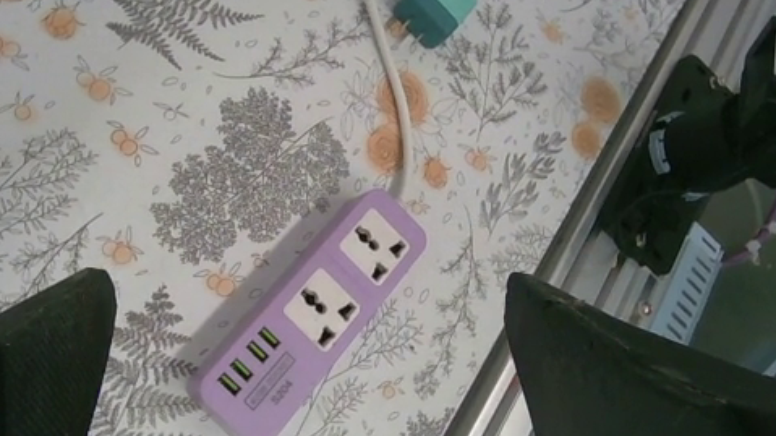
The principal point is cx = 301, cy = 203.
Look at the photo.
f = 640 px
[request] Relative to the gripper's fingertips, what are the x, y and z of the purple power strip? Camera axes x right, y up, z backward; units centimeters.
[reply] (-2.3, -7.0, -17.7)
